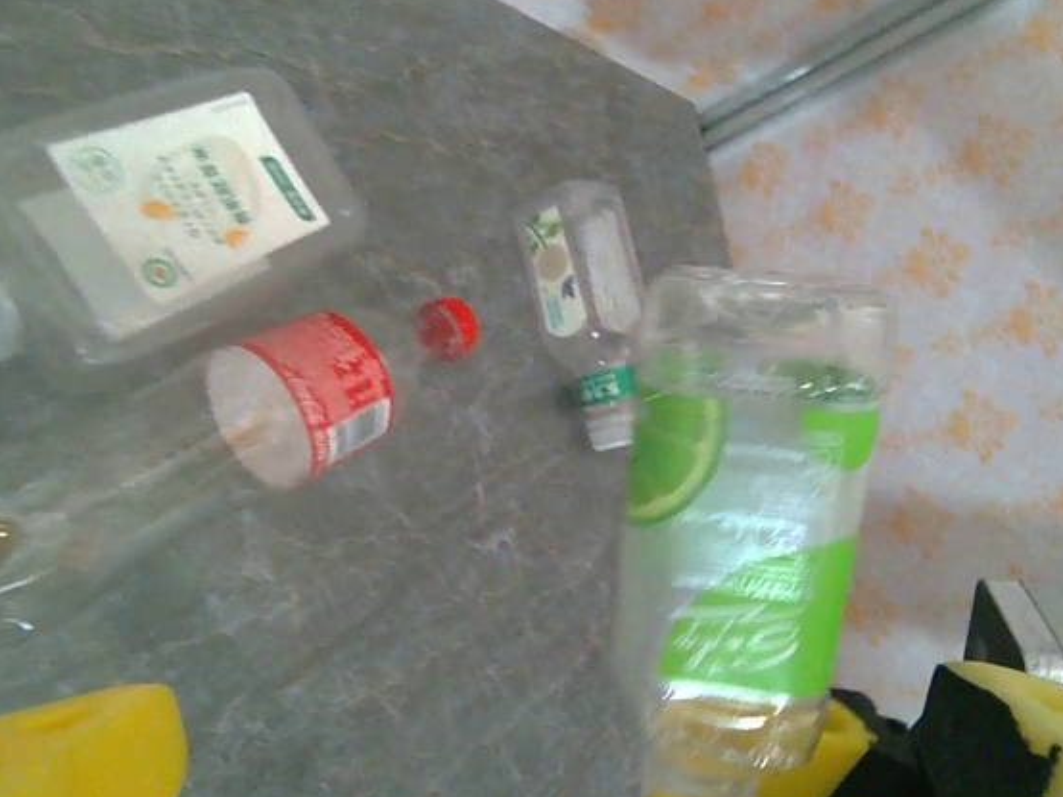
Query: When a scanner sweeps this picture from top to bottom, does it reach the red label located at x=332, y=371 later than the white label located at x=192, y=191?
Result: Yes
Query: If the camera swivels sideways, in which direction, right or left, does the red label located at x=332, y=371 get centred before it is lost?
Result: Left
Query: If this photo were rotated 180 degrees, which would then sit nearer the top edge, the white label located at x=192, y=191 or the red label located at x=332, y=371?
Result: The red label
